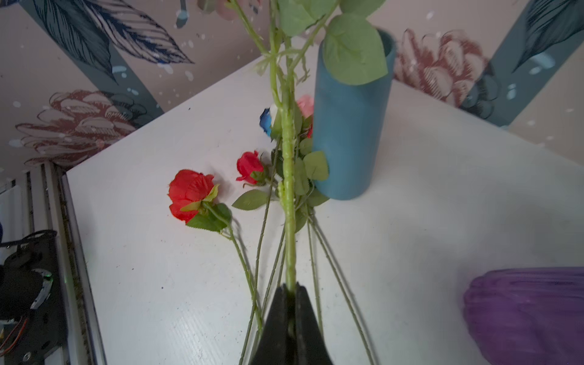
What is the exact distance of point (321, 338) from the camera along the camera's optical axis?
2.54 inches

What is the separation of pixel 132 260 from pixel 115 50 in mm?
437

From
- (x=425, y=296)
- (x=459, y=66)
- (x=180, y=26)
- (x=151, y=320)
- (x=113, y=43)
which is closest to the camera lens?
(x=425, y=296)

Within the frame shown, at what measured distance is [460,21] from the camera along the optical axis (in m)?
0.366

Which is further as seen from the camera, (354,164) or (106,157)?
(106,157)

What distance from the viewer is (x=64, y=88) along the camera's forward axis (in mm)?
442

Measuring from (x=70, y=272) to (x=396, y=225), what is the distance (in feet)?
1.776

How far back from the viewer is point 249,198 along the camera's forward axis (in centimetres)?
34.4

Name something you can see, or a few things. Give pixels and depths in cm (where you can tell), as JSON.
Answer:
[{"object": "blue cylinder vase", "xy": [348, 133], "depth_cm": 22.7}, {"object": "thick green stem", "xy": [289, 189]}]

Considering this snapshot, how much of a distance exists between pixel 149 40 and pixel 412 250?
68.3cm

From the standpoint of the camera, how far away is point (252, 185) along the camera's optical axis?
0.371 metres

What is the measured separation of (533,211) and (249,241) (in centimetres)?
43.2

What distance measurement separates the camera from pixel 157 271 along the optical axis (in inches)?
12.73

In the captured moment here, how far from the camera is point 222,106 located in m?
0.518

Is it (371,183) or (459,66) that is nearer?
(371,183)

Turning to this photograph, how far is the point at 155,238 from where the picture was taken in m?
0.354

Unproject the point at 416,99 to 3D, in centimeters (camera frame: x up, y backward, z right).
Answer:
(16.5, -45.2, 27.8)

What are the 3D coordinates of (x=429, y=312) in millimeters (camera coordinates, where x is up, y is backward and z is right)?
(-157, -257, 175)
